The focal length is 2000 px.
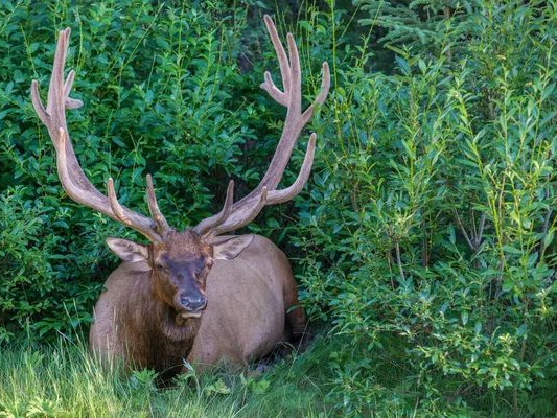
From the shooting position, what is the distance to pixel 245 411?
455 inches

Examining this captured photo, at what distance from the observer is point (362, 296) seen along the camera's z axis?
11.4 metres

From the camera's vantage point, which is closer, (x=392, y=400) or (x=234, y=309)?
(x=392, y=400)

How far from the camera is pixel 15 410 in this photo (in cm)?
1011

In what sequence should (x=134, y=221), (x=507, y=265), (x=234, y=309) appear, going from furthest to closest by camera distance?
1. (x=234, y=309)
2. (x=134, y=221)
3. (x=507, y=265)

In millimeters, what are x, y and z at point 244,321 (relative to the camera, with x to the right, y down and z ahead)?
(-252, 819, 14569)

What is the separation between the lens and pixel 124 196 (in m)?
13.5

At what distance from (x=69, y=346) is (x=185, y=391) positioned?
3.88 ft

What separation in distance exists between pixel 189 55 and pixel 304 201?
5.35ft

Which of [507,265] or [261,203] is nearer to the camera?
[507,265]

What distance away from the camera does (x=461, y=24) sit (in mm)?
12106

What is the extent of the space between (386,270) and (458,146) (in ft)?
2.97

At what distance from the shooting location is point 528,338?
36.1ft

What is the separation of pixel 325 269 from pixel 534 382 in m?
3.93

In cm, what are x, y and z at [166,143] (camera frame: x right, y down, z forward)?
(-78, -46, 1395)

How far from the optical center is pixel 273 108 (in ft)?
51.1

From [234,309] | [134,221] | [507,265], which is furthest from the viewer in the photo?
[234,309]

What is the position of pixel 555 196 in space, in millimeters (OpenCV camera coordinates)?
(1446, -63, 10435)

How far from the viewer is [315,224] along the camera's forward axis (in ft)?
41.6

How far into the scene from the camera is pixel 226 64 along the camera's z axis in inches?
616

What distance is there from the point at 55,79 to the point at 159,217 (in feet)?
3.61

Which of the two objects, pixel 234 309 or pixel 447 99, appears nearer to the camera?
pixel 447 99

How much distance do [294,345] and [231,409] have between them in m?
4.41
